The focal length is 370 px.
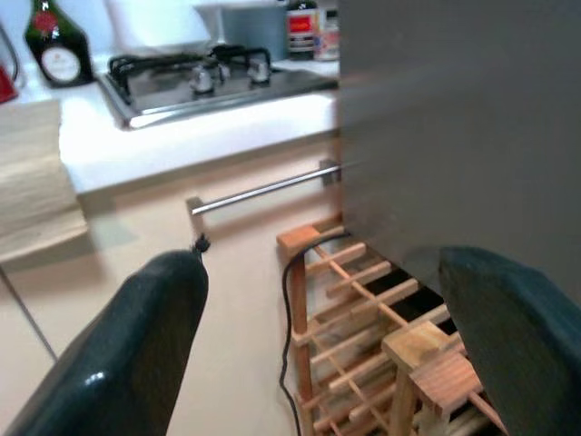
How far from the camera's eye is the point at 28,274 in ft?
1.202

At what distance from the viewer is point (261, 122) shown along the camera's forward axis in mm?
407

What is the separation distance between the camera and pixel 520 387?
0.071 meters

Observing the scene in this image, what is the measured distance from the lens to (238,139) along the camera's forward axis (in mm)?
401

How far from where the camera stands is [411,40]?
300 millimetres

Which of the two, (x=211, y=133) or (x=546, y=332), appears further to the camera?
(x=211, y=133)

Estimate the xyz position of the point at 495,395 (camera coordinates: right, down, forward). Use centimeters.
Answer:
(4.4, 3.8, 8.0)

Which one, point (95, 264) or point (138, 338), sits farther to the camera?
point (95, 264)

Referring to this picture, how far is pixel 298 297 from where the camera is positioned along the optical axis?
53.3 cm

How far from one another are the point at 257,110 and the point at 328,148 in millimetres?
108

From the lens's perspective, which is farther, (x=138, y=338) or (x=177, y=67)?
(x=177, y=67)

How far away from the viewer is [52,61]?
0.640 metres

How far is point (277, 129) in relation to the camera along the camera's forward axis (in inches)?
16.49

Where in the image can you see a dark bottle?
[54,44]

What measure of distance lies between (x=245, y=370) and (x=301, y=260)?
22.3 cm

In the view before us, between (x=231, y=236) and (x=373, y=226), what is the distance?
17.4 cm

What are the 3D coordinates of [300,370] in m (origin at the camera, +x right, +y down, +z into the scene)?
(0.015, 0.249, 0.622)

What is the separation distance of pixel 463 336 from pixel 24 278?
41.2 cm
